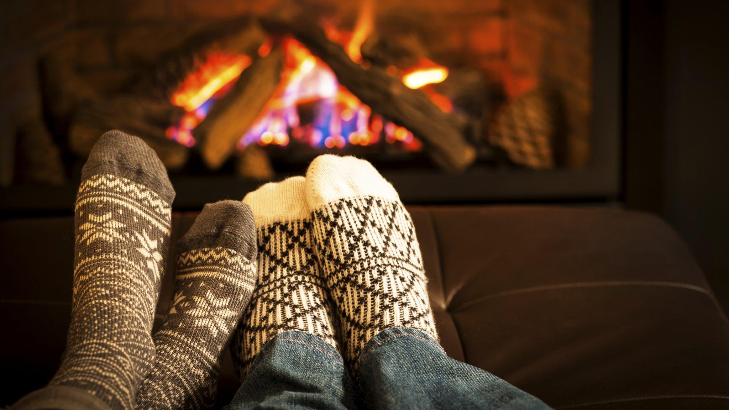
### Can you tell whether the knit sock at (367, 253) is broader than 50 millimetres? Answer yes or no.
Yes

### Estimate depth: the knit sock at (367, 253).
89.9 centimetres

